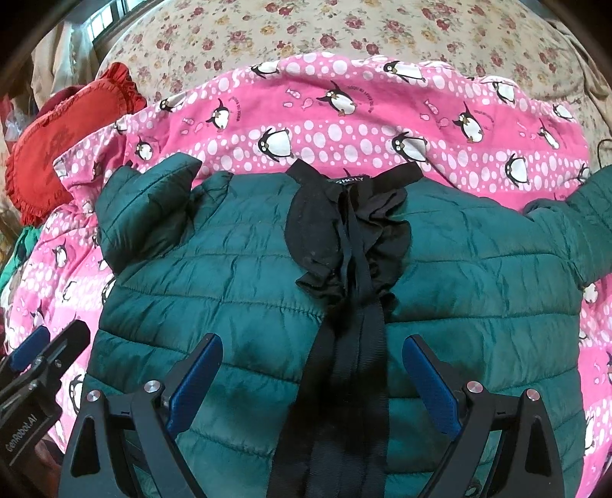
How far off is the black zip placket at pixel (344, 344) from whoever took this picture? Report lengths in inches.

5.4 inches

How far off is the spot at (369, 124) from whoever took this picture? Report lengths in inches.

10.5 inches

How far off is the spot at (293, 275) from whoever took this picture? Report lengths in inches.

7.1 inches

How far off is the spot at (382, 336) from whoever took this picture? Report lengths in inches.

5.2 inches

